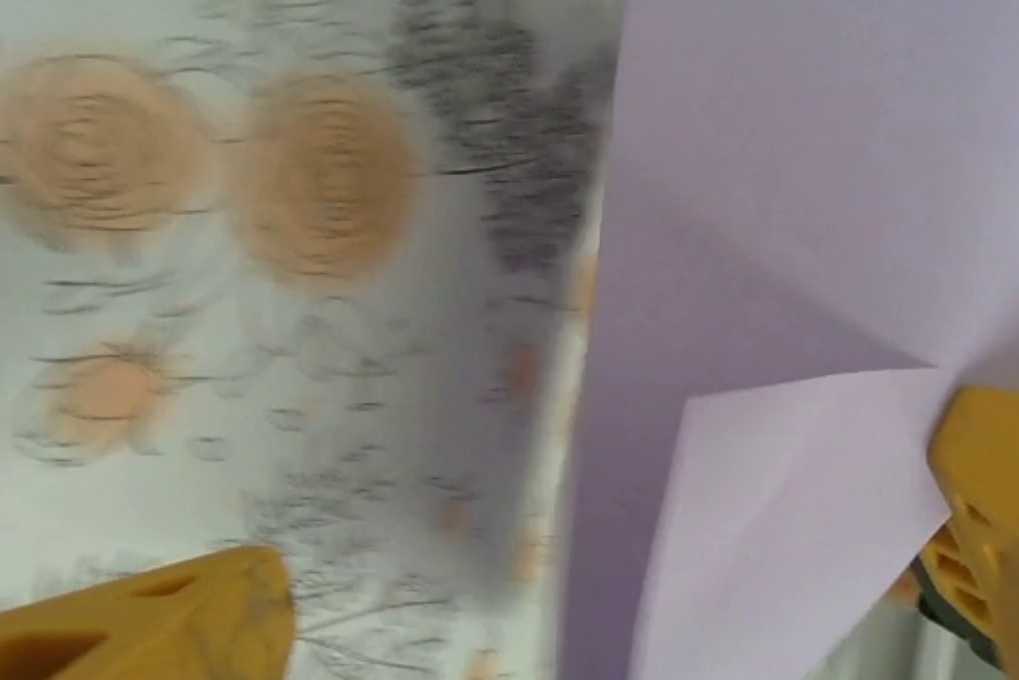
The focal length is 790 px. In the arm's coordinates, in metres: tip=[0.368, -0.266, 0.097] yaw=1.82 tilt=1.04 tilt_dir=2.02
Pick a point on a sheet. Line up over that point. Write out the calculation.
Sheet: at (634, 670)
Going straight down, the gripper lands at: (209, 424)
Error right in the image ~ 0.009 m
Error up in the image ~ -0.024 m
Image right, in the arm's axes = (cos(yaw), sin(yaw)) = (cos(1.82), sin(1.82)) = (-0.247, 0.969)
Image up, in the arm's axes = (-sin(yaw), cos(yaw)) = (-0.969, -0.247)
Move = error right * image right + error up * image up = 0.009 * (-0.247, 0.969) + (-0.024) * (-0.969, -0.247) = (0.021, 0.015) m
Goal = tip + move = (0.368, -0.266) + (0.021, 0.015) = (0.389, -0.251) m
Length of the move = sqrt(0.021**2 + 0.015**2) = 0.026 m
Lined up before moving (within 0.02 m)? 0.026 >= 0.02, so no
